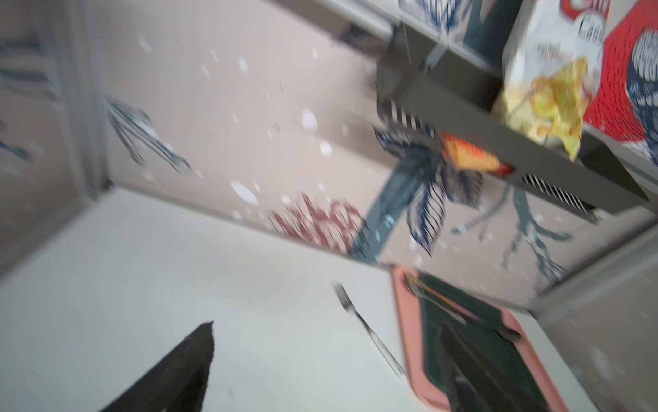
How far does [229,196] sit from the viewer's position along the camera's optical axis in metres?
0.465

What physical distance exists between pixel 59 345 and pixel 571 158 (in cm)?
65.0

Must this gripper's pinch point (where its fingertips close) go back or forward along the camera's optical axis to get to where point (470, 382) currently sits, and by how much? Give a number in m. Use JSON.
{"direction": "back", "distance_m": 0.021}

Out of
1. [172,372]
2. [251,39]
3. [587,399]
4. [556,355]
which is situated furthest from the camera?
[556,355]

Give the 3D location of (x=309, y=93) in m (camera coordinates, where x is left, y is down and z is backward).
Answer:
(0.025, -0.165, -0.377)

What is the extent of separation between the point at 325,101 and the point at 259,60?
0.374 ft

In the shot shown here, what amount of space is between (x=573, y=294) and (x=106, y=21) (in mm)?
1187

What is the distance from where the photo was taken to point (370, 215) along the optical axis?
51.0 cm

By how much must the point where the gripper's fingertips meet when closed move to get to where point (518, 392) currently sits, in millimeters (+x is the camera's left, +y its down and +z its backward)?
(-51, -3, 34)

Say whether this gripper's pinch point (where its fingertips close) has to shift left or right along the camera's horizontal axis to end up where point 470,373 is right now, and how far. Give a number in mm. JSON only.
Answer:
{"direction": "right", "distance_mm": 46}

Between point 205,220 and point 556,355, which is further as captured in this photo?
point 556,355

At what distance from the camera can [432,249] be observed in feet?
1.908

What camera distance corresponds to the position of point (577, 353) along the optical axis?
0.628m

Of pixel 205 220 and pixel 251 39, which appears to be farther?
pixel 205 220

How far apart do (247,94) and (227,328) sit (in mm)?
338

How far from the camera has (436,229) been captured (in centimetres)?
54.7

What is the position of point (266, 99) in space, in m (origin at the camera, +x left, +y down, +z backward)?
(0.098, -0.158, -0.380)

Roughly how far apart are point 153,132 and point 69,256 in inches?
8.30

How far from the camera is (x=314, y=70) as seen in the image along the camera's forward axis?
1.171 ft

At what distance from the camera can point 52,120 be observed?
313mm

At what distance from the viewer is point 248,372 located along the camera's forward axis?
12.08 inches

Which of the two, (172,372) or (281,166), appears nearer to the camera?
(172,372)

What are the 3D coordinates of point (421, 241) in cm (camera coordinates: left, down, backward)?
(-23.5, 9.2, -56.4)

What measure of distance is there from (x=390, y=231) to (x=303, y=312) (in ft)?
0.864

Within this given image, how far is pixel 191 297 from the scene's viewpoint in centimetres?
34.3

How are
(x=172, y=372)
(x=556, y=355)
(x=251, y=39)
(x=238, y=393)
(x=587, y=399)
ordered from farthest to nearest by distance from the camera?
(x=556, y=355) → (x=587, y=399) → (x=251, y=39) → (x=238, y=393) → (x=172, y=372)

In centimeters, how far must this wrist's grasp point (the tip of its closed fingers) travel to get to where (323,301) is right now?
35.1
